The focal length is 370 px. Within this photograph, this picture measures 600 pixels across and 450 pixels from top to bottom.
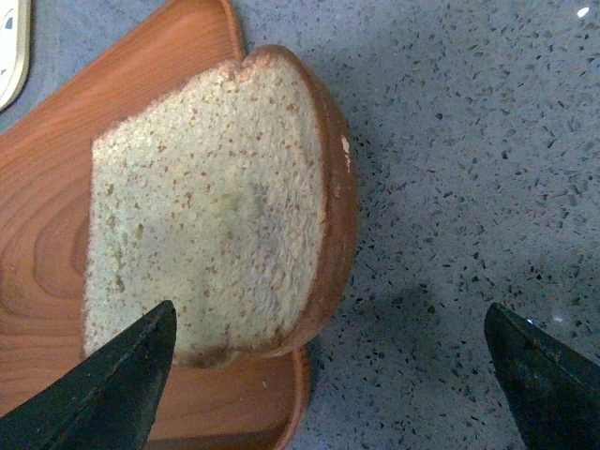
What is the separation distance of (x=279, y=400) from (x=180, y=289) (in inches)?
2.23

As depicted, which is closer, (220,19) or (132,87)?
(220,19)

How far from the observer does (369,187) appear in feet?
0.458

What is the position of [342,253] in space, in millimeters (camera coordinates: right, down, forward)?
(12, 7, 109)

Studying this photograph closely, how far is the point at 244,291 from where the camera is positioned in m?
0.117

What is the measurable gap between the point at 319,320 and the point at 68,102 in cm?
23.2

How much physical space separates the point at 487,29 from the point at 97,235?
18.5 centimetres

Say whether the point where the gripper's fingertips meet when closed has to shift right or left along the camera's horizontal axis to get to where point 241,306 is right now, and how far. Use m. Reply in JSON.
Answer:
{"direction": "left", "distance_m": 0.026}

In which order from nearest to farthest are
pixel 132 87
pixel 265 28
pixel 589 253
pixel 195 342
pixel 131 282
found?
pixel 589 253 < pixel 195 342 < pixel 131 282 < pixel 265 28 < pixel 132 87

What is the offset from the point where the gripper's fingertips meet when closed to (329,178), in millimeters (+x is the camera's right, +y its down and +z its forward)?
(0, -37, 5)

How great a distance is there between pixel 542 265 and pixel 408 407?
6.1 centimetres

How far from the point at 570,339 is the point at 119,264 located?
16.7cm

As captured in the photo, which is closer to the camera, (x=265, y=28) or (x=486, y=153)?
(x=486, y=153)

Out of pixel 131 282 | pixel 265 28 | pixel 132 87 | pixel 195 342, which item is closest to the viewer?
pixel 195 342

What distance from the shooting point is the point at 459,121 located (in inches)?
5.05

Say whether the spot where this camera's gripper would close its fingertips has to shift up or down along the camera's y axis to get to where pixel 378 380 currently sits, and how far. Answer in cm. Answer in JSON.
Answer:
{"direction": "down", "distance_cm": 2.9}

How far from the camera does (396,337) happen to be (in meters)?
0.127

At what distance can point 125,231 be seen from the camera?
0.164 meters

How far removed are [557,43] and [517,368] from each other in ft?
0.335

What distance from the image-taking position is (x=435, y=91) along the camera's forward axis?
5.28 inches

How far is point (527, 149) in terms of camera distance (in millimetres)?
117

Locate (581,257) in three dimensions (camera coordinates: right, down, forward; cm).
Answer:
(8.1, 0.8, 10.6)

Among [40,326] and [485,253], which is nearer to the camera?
[485,253]

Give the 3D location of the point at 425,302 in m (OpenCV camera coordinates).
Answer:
(0.042, 0.024, 0.124)

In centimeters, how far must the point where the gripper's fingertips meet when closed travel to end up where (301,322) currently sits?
0.9

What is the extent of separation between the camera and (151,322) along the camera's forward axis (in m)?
0.089

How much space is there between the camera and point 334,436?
133 millimetres
